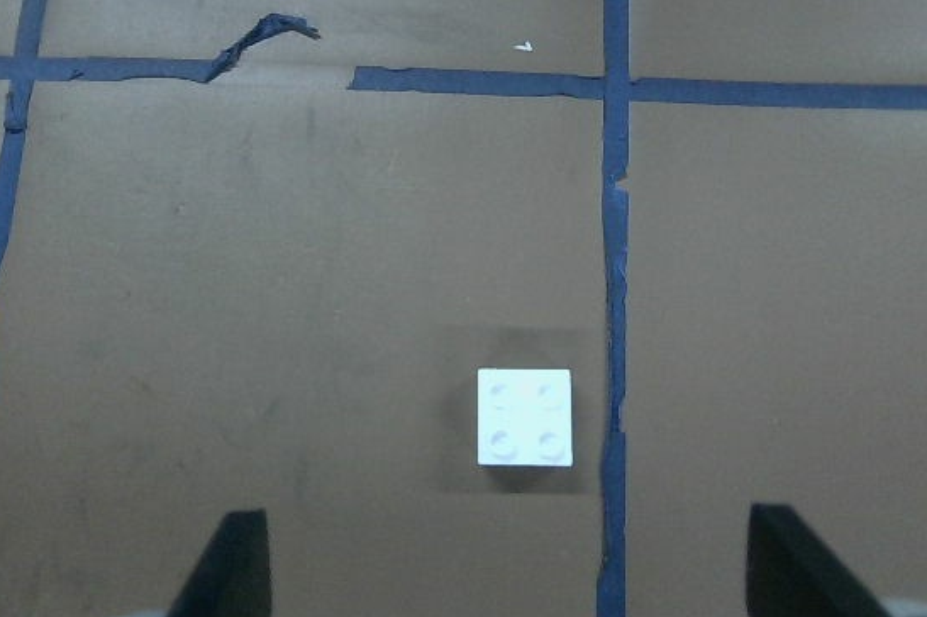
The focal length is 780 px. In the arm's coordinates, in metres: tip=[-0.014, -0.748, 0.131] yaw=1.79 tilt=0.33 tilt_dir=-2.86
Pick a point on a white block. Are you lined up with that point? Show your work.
White block: at (522, 404)
Spot straight below the gripper: (489, 485)
Gap right in the picture ≈ 0.011 m
Gap up in the picture ≈ 0.028 m
Picture right, in the arm's axes = (cos(yaw), sin(yaw)) = (cos(1.79), sin(1.79)) = (-0.217, 0.976)
Picture up, in the arm's axes = (-sin(yaw), cos(yaw)) = (-0.976, -0.217)
Move = gap right × picture right + gap up × picture up = 0.011 × (-0.217, 0.976) + 0.028 × (-0.976, -0.217) = (-0.030, 0.005) m
Goal = tip + move = (-0.014, -0.748) + (-0.030, 0.005) = (-0.044, -0.743) m
Distance to move = √((-0.030)² + 0.005²) = 0.030 m
Lined up (within 0.02 m)? 0.030 ≥ 0.02, so no
